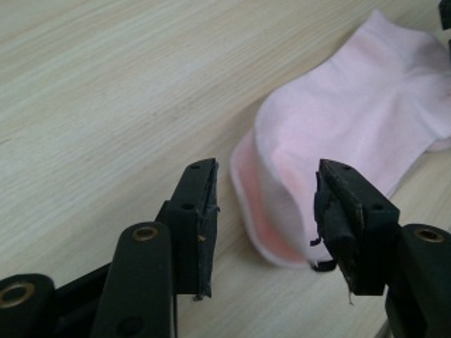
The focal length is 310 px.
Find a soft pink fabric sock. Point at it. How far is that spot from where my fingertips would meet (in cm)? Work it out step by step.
Where the fingertips would meet: at (267, 189), depth ≈ 11.4 cm
Soft pink fabric sock: at (381, 107), depth ≈ 18.1 cm
Ahead = object depth - fingertip depth = 18.1 - 11.4 = 6.7 cm
Right of the fingertips ≈ 7.4 cm
Down from the fingertips ≈ -4.4 cm
Total distance = sqrt(ahead^2 + right^2 + down^2) = sqrt(6.7^2 + 7.4^2 + (-4.4)^2) = 10.9 cm
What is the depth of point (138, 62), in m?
0.162
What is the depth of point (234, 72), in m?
0.175
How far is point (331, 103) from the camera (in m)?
0.174
